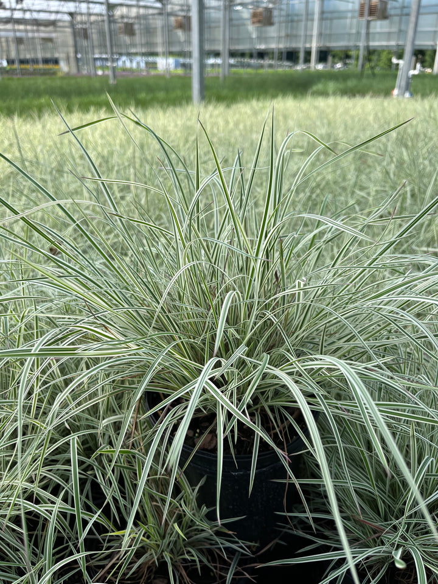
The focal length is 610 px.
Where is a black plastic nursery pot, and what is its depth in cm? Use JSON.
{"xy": [237, 488], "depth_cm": 56.7}
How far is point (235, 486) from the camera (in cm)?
56.7
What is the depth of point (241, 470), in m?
0.554
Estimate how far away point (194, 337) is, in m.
0.617
